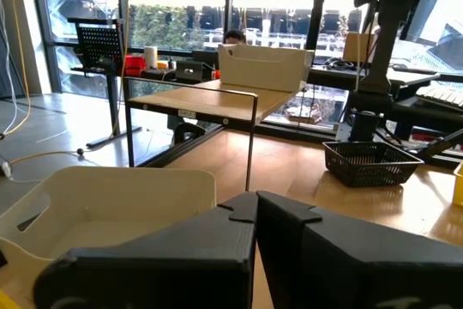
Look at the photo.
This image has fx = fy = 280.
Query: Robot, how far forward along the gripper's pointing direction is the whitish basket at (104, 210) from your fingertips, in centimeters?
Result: About 25.9 cm
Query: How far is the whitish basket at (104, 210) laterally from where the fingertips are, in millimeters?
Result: Left 197 mm
